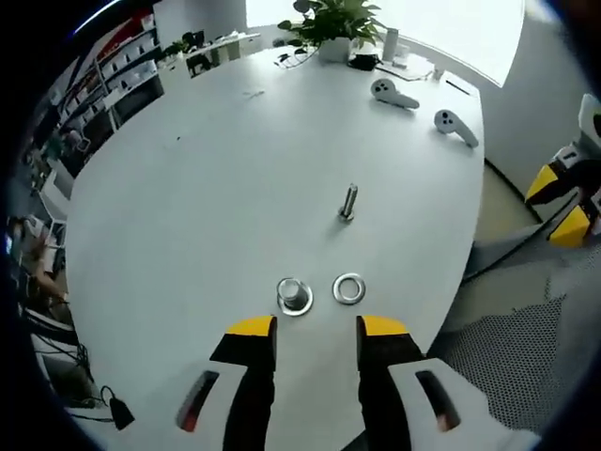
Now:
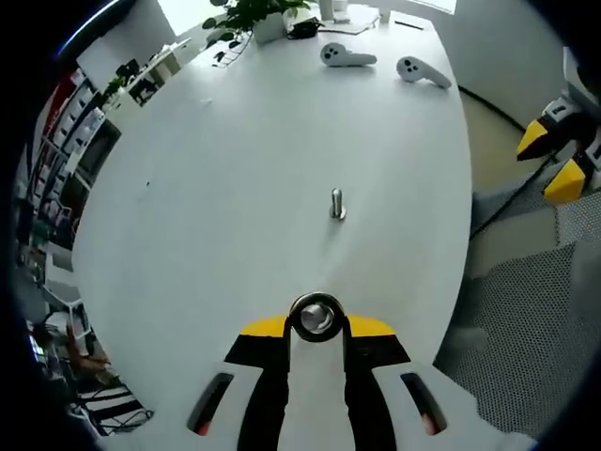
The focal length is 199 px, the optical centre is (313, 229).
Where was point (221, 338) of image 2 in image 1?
[188, 299]
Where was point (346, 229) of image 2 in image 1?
[348, 234]
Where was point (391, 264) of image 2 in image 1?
[382, 279]
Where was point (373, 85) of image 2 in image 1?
[409, 127]
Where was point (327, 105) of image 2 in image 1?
[363, 129]
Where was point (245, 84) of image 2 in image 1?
[297, 89]
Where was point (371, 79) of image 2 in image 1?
[409, 121]
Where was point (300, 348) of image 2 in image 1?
hidden
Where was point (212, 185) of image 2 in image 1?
[238, 160]
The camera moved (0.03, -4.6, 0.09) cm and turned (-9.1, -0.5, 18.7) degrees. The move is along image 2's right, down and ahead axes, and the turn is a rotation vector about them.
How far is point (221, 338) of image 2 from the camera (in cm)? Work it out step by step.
Match in image 1: (188, 299)
Lens distortion: too large to triangulate
Estimated depth ~ 21.4 cm
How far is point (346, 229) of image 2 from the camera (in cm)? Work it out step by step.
Match in image 1: (348, 234)
Lens distortion: small
Corrected for the turn = (348, 234) rotated by (9.1, 0.5, -18.7) degrees = (345, 191)
Disparity in y = 191 - 229 = -38 px
Pixels from centre = 191 - 229 = -38 px
Depth = (focal length * move down - pixels from centre * move ahead) / disparity = (199 * (-4.6) - (-38) * 0.09) / (-38) = (-915.4 - (-3.42)) / (-38) = -911.98 / (-38) = 24.0 cm
